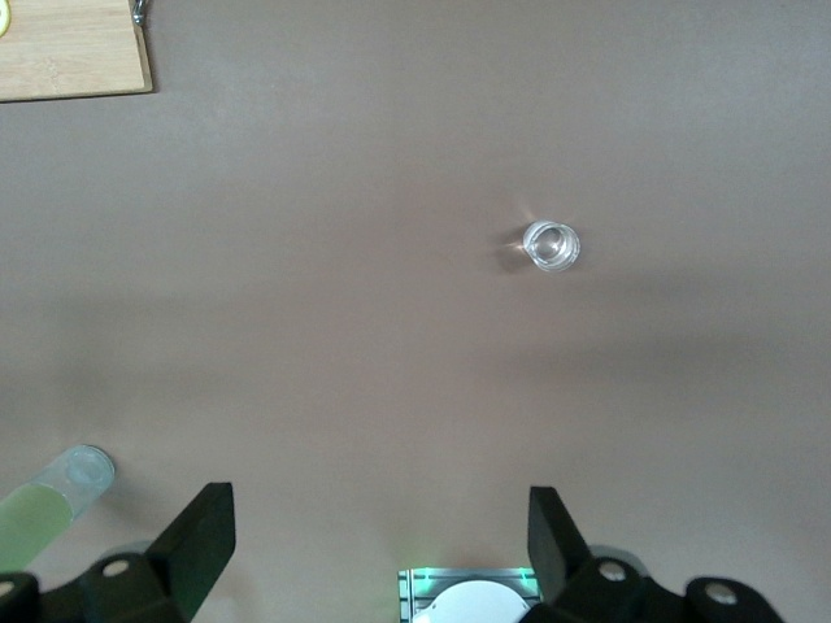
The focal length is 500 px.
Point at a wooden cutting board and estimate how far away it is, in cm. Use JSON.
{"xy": [64, 59], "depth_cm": 50.4}
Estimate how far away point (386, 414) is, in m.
0.628
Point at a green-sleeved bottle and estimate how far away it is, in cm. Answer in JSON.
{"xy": [51, 500], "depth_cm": 56.6}
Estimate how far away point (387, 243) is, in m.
0.565
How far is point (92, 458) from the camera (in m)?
0.638
